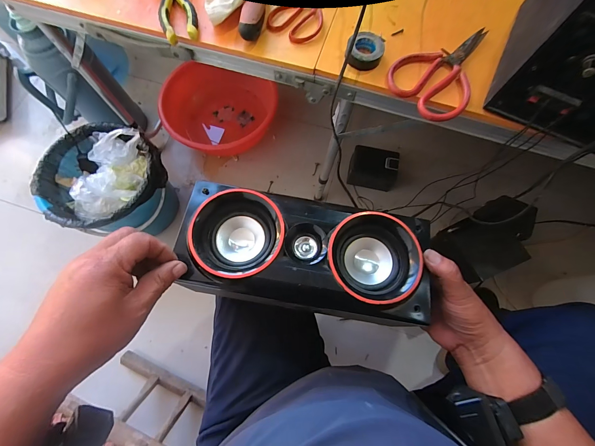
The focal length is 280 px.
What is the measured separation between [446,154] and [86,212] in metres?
0.992

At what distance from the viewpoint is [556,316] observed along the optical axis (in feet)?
1.282

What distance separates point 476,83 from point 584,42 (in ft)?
0.440

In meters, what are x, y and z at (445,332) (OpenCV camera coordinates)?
(0.174, 0.129, 0.327)

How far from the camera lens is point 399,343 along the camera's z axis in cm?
75.6

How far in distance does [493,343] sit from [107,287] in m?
0.368

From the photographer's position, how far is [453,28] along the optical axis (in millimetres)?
427

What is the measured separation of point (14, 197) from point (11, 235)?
0.125 m

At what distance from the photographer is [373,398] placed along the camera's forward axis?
28.4 cm

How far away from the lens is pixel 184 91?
3.114 ft

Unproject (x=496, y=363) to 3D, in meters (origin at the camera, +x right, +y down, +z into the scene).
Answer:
(0.206, 0.145, 0.287)

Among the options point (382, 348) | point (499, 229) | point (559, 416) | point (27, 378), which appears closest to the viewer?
point (27, 378)

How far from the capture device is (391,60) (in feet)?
1.334

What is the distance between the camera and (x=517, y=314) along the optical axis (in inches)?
18.13

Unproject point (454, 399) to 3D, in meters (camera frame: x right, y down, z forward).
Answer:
(0.155, 0.174, 0.273)

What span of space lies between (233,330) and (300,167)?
2.210 feet

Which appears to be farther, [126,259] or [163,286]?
[163,286]

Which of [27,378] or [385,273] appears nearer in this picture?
[27,378]

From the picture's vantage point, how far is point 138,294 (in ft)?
0.785

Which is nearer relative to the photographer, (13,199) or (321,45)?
(321,45)

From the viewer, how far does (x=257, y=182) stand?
950 millimetres

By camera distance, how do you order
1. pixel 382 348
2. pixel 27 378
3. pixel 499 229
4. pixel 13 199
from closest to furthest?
pixel 27 378 < pixel 499 229 < pixel 382 348 < pixel 13 199

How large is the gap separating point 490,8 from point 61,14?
2.256ft
